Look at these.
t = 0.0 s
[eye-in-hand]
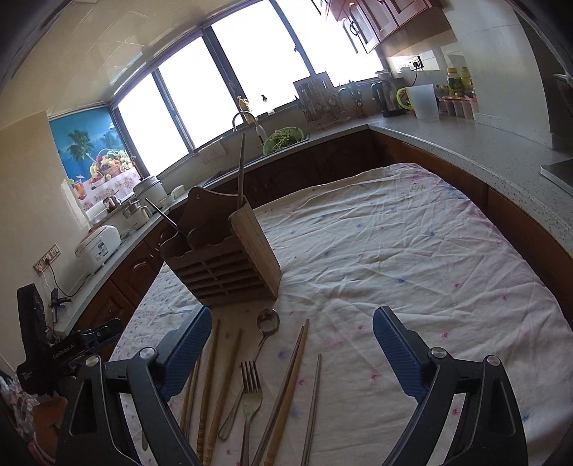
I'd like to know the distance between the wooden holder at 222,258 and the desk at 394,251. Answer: 240mm
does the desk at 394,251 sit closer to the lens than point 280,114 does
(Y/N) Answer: Y
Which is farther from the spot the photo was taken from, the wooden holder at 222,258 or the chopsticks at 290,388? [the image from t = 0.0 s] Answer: the wooden holder
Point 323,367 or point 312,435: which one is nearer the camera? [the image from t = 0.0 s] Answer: point 312,435
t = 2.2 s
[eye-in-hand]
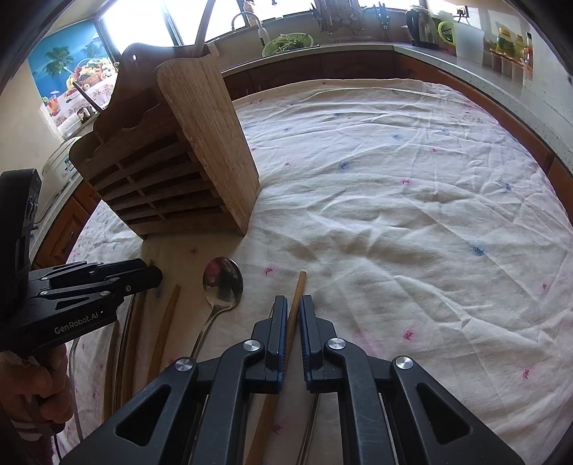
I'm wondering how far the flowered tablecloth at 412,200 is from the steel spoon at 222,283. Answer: 150mm
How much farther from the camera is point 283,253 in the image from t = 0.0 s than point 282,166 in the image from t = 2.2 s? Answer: 194mm
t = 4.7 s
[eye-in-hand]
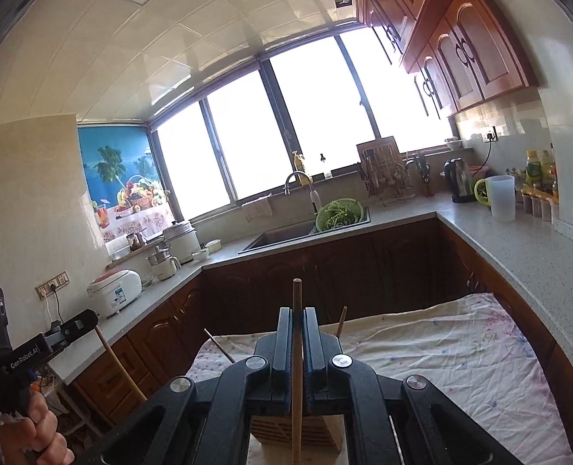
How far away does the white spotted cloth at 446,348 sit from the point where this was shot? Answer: 361mm
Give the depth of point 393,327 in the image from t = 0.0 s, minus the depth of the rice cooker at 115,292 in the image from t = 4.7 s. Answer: -999mm
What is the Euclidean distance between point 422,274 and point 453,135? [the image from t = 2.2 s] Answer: 201mm
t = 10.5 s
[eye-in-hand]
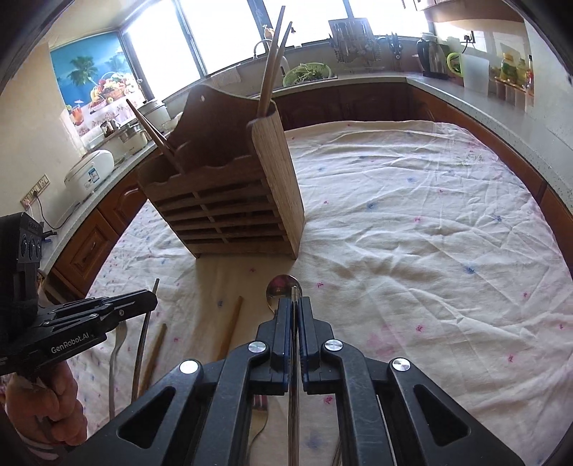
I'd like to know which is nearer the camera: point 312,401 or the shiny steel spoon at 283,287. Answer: point 312,401
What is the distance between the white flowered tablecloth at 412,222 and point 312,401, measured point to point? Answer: 198mm
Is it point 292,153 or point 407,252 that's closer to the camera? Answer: point 407,252
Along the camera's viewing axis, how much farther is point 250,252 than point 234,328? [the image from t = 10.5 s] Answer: 60mm
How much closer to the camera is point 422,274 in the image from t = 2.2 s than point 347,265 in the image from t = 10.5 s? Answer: 86mm
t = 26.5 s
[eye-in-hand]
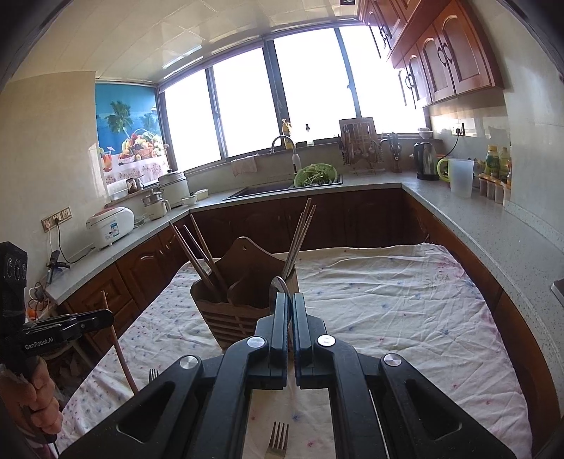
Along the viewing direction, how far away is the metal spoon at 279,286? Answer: 132mm
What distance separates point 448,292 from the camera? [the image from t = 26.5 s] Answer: 339mm
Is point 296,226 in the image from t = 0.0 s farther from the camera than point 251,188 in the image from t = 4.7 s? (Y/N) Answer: N
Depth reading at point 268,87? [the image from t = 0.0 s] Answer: 1521mm
